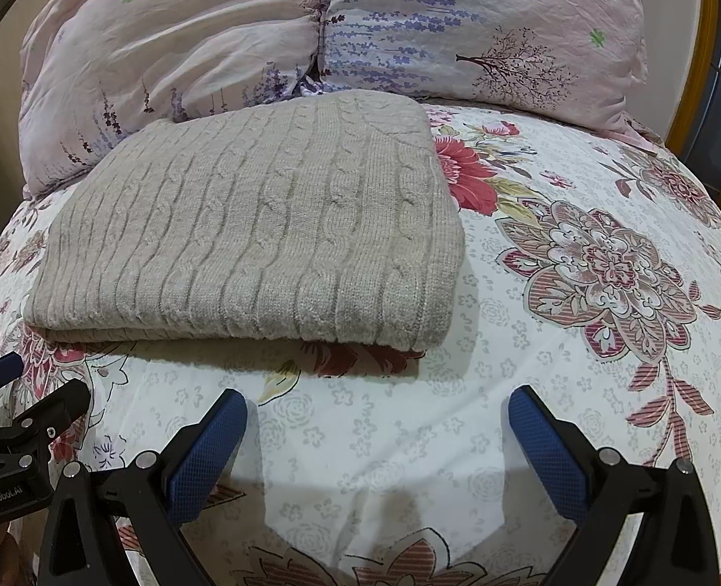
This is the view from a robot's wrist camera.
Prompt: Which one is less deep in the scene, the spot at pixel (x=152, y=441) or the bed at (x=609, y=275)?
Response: The spot at pixel (x=152, y=441).

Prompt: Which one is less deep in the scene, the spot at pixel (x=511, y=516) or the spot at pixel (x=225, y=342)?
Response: The spot at pixel (x=511, y=516).

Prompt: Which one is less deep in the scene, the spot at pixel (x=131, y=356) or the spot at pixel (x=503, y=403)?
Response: The spot at pixel (x=503, y=403).

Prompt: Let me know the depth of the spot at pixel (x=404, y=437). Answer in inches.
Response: Roughly 3.9 inches.

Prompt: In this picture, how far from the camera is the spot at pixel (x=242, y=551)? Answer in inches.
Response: Roughly 2.9 inches.

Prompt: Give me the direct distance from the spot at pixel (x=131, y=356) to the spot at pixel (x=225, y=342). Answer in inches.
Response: Roughly 2.3 inches.

